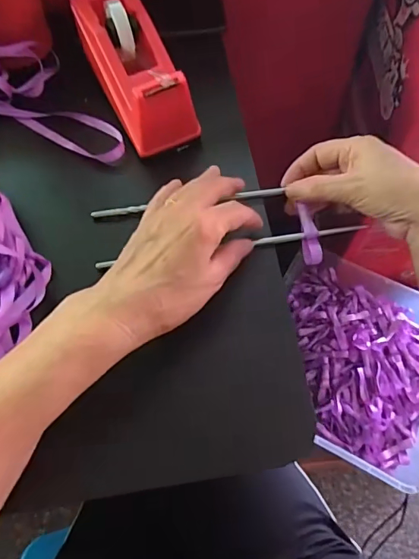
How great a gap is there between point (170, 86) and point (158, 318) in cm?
20.0

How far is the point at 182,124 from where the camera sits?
0.401 metres

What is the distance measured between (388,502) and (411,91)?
0.873 meters

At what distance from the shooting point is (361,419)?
68.5cm

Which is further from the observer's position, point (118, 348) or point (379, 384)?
point (379, 384)

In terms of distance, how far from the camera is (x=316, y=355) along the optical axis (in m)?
0.718

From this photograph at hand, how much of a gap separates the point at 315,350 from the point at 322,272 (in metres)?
0.152

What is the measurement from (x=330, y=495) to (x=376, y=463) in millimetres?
384

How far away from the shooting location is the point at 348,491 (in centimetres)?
100.0

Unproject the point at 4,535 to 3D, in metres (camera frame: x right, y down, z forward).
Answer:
(-0.436, 0.545, 0.955)

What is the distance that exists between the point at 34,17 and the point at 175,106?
199 millimetres

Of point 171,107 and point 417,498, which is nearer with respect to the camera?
point 171,107

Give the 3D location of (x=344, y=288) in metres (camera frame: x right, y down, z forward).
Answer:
(0.237, 0.016, 0.791)

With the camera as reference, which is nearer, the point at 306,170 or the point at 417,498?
the point at 306,170

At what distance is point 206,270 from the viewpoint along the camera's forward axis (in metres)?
0.307

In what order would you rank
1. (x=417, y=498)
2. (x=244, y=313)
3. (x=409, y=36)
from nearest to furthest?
(x=244, y=313) < (x=409, y=36) < (x=417, y=498)

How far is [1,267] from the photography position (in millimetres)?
355

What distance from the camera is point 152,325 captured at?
0.939 feet

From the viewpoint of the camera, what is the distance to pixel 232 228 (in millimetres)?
328

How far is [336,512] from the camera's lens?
0.985 meters

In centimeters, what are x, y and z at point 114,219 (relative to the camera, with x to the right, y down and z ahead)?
(-8.3, -5.3, 40.1)

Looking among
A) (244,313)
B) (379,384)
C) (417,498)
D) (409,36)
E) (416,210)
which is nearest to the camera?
(416,210)

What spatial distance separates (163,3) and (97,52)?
14.3 cm
